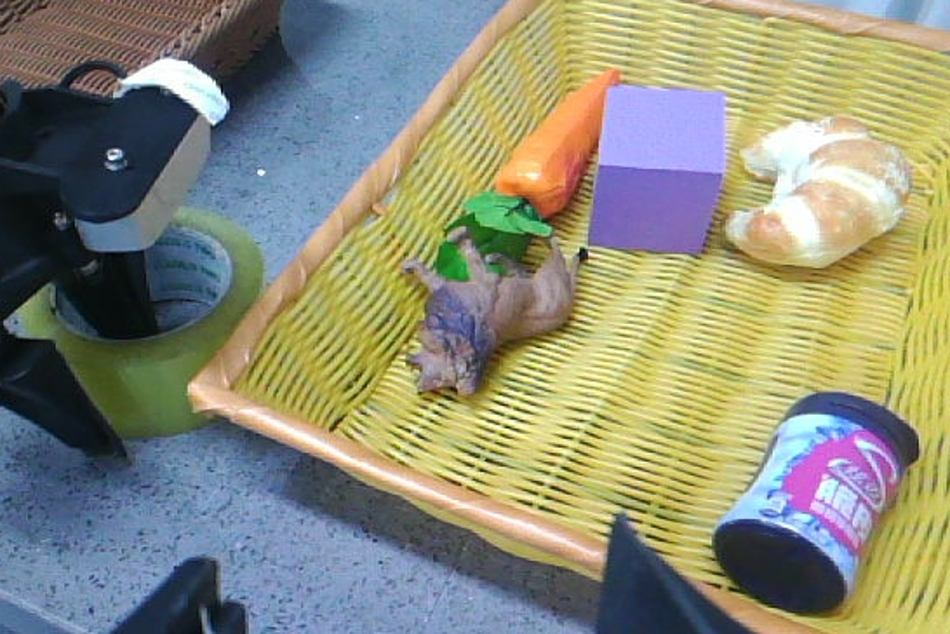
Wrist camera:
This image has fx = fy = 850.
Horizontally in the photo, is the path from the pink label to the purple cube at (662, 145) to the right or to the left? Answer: left
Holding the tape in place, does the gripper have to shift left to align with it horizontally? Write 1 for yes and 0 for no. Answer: 1
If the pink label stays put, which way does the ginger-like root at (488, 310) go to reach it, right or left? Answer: right
